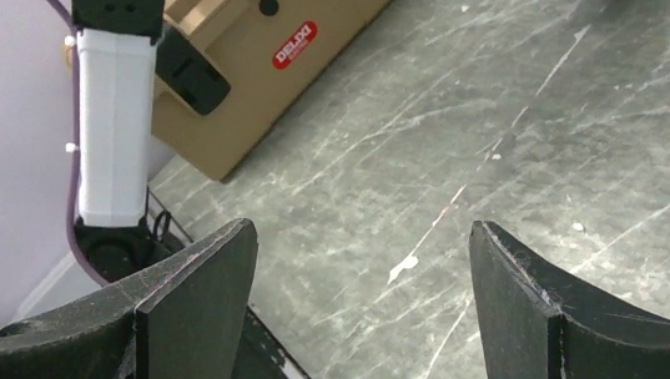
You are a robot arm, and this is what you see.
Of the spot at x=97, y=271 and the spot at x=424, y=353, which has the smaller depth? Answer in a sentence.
I'd say the spot at x=424, y=353.
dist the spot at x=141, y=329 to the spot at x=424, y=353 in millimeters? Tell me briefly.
Just about 364 millimeters.
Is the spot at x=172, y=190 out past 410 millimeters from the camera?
yes
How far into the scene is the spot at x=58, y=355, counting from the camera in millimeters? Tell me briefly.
Depth: 65 millimeters.
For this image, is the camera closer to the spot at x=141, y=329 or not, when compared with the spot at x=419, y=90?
yes
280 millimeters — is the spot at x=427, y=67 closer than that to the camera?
no
